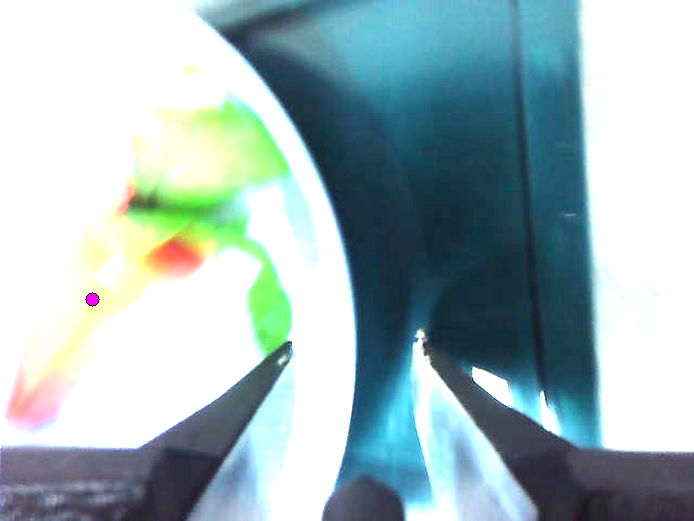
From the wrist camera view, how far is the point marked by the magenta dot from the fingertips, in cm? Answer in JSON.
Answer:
{"estimate_cm": 7.8}
